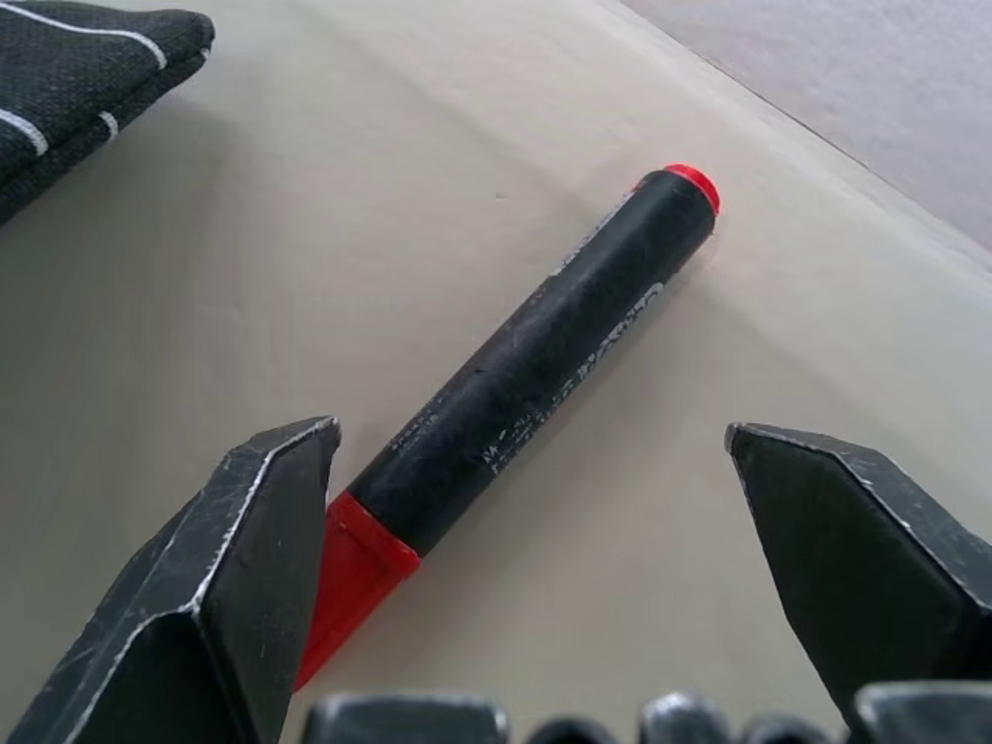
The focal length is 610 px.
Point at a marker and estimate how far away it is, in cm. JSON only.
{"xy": [388, 520], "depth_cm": 10.8}
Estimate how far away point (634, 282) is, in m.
0.125
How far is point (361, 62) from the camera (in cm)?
14.8
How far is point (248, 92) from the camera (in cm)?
14.0
